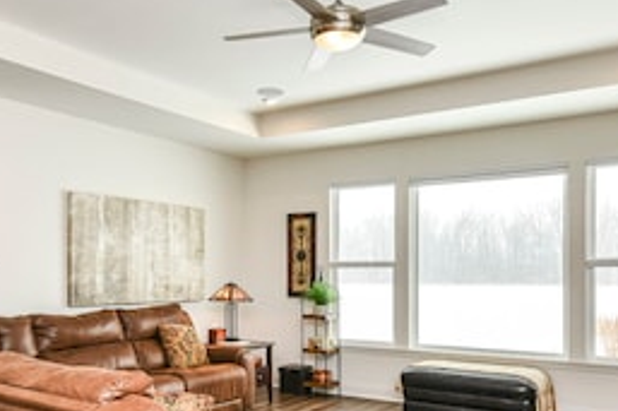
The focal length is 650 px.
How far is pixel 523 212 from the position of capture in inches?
244

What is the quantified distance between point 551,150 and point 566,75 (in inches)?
39.0

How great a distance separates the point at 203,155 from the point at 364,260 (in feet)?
7.04

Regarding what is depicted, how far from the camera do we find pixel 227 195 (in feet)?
24.9

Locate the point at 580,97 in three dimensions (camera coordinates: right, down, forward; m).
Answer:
(2.10, -0.82, 5.33)

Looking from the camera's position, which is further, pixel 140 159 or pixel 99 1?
pixel 140 159

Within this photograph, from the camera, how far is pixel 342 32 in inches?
138

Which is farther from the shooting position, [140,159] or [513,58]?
[140,159]

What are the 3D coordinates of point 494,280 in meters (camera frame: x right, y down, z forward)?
(1.75, 0.74, 6.29)

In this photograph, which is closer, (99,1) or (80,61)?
(99,1)

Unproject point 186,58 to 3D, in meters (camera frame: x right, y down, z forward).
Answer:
(-0.95, -1.10, 5.03)

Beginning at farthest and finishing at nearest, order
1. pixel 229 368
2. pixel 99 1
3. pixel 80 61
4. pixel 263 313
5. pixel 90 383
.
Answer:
pixel 263 313 > pixel 229 368 > pixel 80 61 > pixel 99 1 > pixel 90 383

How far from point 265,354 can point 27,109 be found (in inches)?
142

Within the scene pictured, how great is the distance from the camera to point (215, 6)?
161 inches

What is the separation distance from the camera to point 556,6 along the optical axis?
4.22m

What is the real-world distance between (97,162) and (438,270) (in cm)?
348

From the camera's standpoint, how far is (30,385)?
220 cm

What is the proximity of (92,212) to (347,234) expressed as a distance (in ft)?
8.97

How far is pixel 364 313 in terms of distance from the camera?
6.94 m

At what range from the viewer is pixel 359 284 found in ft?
23.0

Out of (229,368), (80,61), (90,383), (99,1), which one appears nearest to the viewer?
(90,383)

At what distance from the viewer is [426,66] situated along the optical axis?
533cm

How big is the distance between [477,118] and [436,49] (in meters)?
1.25
